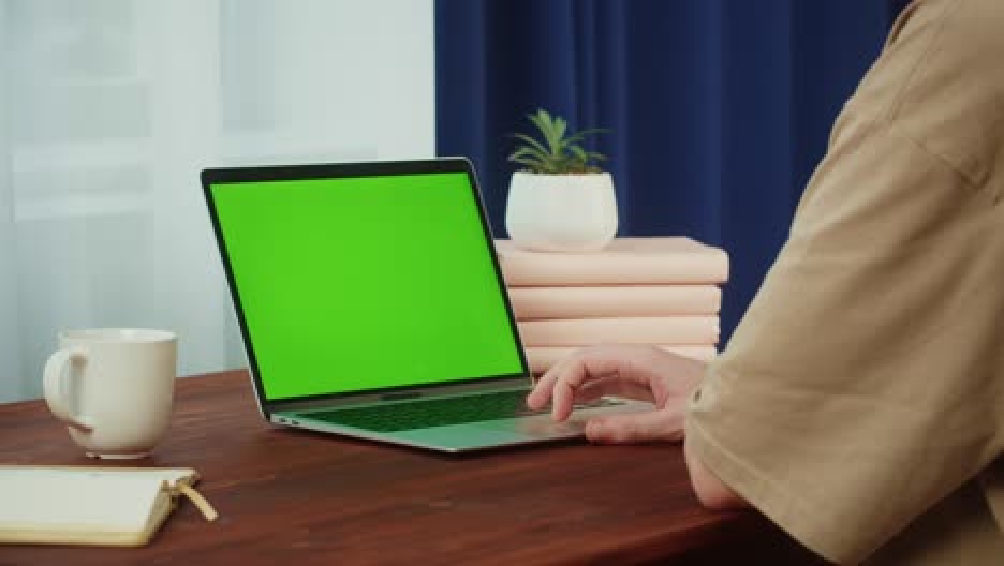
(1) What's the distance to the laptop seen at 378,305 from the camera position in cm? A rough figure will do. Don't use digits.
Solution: two hundred twenty-nine centimetres
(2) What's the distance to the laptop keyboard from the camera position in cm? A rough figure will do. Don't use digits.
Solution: two hundred twenty centimetres
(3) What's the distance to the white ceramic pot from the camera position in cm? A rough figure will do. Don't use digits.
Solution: two hundred forty centimetres
